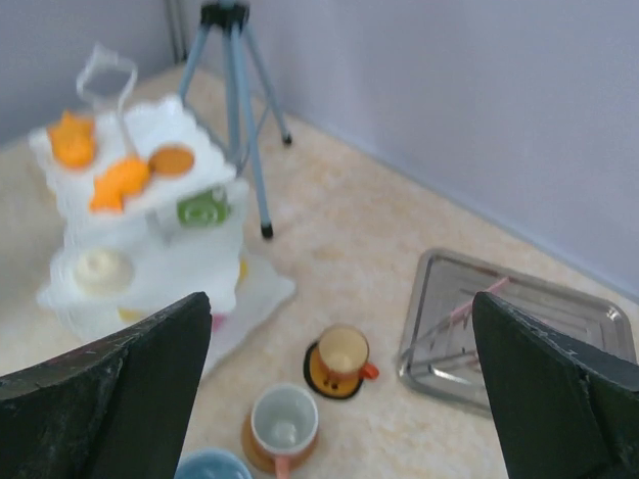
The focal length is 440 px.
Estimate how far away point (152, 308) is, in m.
0.47
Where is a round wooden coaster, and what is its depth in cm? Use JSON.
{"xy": [261, 459], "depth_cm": 48.9}
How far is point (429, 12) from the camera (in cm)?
67.8
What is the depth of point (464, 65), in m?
0.70
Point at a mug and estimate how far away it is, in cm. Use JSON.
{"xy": [284, 415], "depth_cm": 50.8}
